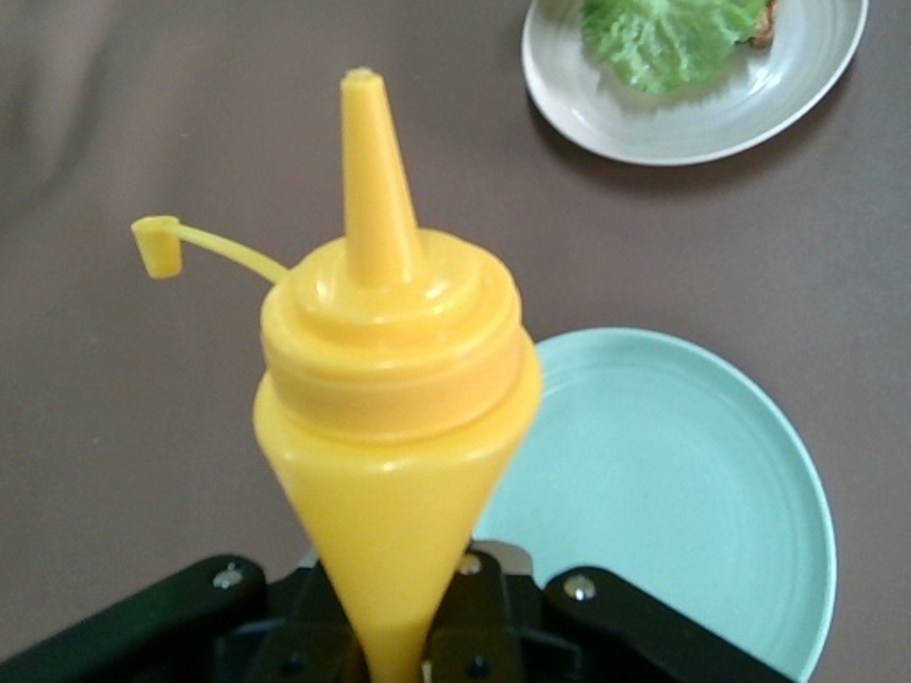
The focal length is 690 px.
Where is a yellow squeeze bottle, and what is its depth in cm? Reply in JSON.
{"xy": [398, 393], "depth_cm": 8.4}
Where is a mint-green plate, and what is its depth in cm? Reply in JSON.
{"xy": [658, 473], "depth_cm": 34.3}
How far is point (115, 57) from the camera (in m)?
0.653
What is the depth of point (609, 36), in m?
0.410
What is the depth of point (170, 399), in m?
0.486
